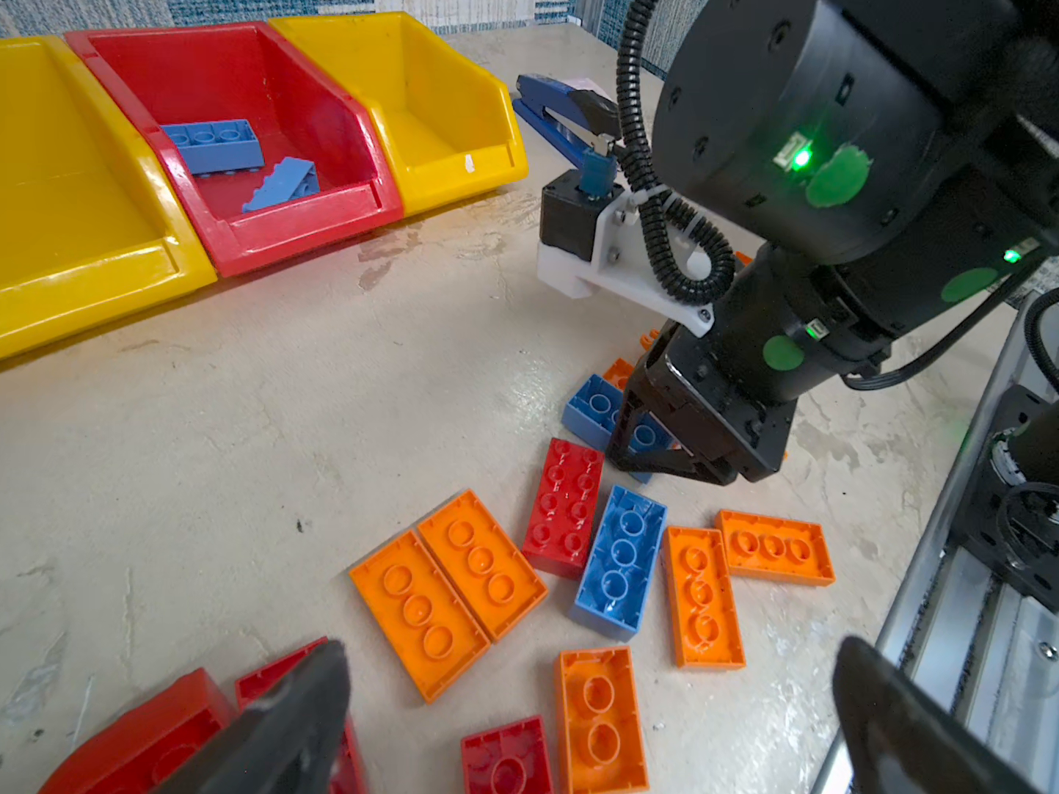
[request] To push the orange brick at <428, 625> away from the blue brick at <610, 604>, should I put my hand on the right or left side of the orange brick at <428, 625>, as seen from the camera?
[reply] right
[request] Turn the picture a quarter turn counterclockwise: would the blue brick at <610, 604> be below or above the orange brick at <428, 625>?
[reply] above
